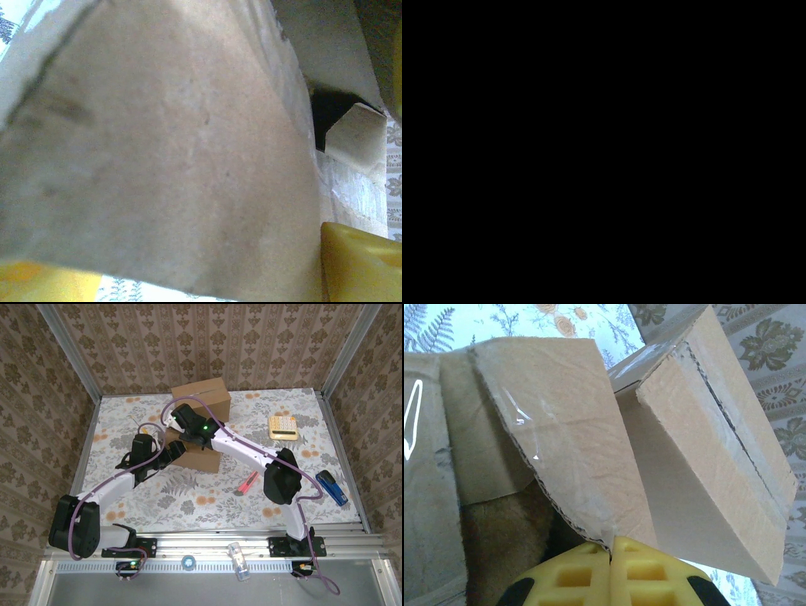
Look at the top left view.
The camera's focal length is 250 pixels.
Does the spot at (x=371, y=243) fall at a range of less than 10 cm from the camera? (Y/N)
Y
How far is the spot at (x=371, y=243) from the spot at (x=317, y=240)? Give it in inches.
~0.7 in
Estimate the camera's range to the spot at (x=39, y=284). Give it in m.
~0.061 m
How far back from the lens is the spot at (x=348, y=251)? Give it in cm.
~7.1 cm
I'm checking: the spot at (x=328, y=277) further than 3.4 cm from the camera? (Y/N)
Y
